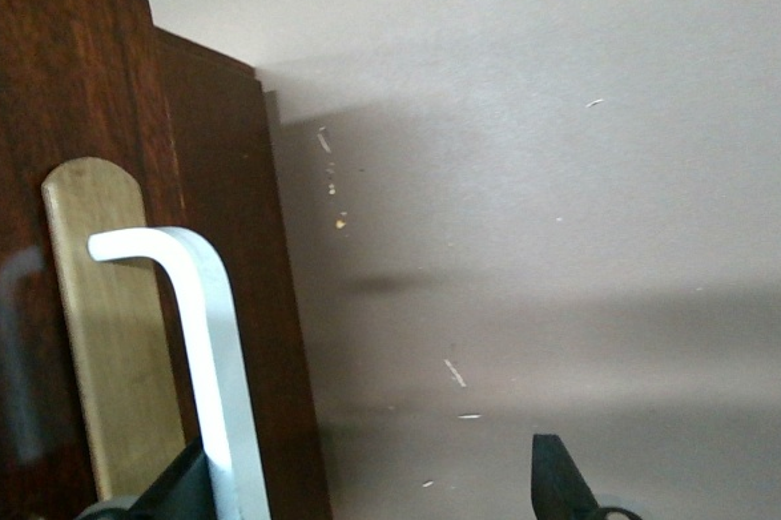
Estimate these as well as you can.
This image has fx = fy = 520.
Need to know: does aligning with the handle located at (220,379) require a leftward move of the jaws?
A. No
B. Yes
B. Yes
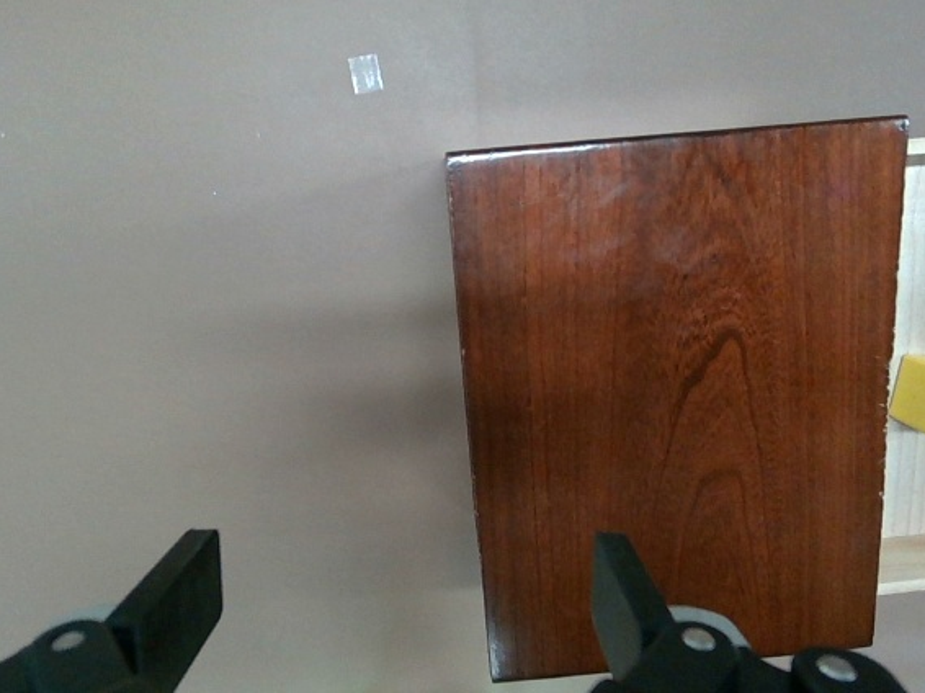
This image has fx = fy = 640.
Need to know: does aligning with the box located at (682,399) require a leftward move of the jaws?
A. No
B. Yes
A. No
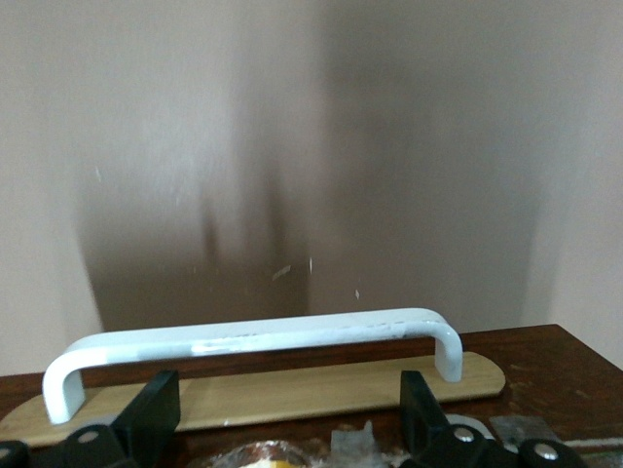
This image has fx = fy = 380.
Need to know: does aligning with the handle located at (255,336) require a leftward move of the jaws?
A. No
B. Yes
B. Yes
